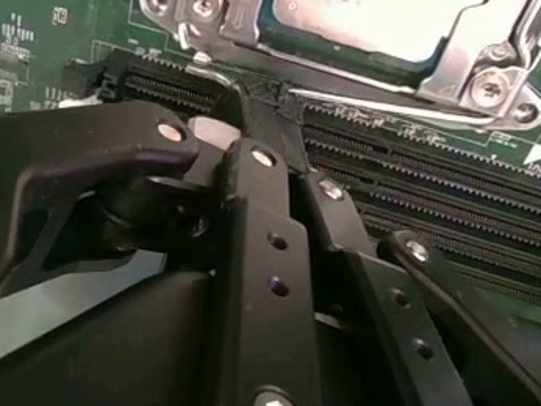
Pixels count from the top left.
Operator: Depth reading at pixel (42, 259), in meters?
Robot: roughly 0.095 meters
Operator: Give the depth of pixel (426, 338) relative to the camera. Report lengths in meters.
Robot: roughly 0.091 meters
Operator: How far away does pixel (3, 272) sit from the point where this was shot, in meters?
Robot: roughly 0.068 meters
